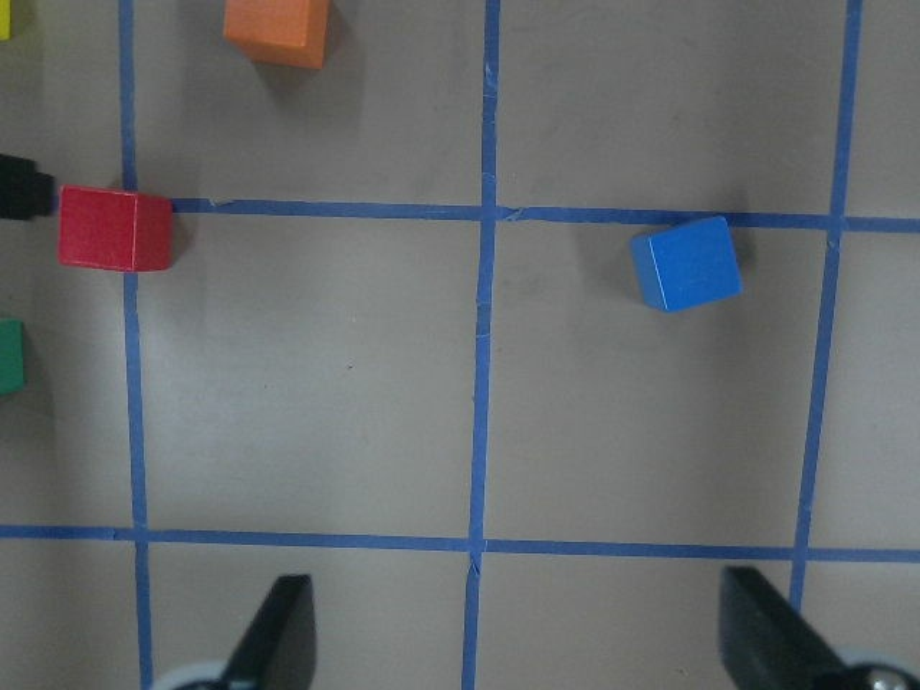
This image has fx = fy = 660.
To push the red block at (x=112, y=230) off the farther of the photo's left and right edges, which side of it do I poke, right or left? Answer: Left.
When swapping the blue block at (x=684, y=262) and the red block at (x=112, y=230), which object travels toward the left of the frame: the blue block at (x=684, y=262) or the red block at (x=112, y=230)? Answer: The blue block.
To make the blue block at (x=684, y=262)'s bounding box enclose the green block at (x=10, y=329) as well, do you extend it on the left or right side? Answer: Left.
